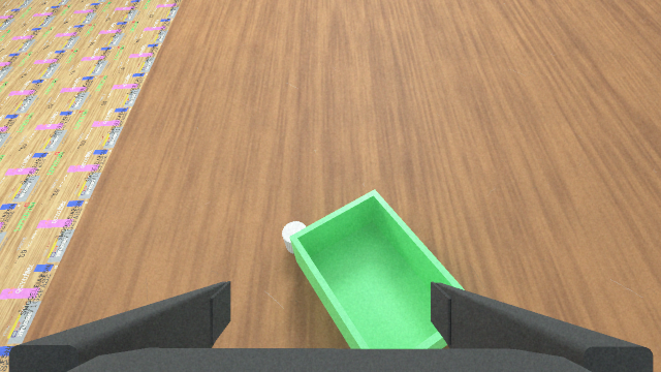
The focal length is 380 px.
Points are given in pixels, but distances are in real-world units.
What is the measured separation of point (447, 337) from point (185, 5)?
21.01 inches

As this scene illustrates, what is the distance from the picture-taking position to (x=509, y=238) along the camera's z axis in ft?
0.885

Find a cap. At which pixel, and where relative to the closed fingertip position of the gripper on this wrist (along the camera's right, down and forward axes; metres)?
(289, 230), offset (-0.029, -0.019, 0.101)

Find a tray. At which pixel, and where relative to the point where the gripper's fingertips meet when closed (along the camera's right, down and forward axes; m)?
(372, 275), offset (0.028, 0.010, 0.091)

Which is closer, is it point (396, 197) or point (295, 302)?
point (295, 302)

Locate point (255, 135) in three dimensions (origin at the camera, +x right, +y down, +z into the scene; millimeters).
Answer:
(-69, -46, 351)

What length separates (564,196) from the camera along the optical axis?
28.8 cm

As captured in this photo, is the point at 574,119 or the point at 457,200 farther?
the point at 574,119

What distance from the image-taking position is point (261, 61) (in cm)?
42.3

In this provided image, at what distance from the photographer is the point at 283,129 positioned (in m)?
0.353

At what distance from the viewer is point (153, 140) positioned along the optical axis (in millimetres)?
357

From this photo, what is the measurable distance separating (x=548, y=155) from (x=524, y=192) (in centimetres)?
4.8

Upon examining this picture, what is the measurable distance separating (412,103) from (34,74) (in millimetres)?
2142

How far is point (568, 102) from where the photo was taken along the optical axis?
35.0 centimetres

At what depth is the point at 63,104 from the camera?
1672mm

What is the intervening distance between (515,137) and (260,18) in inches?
13.23

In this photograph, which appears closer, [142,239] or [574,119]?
[142,239]

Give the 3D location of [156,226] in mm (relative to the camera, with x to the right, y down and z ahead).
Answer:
(-135, 32, 296)

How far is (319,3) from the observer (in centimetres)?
49.3
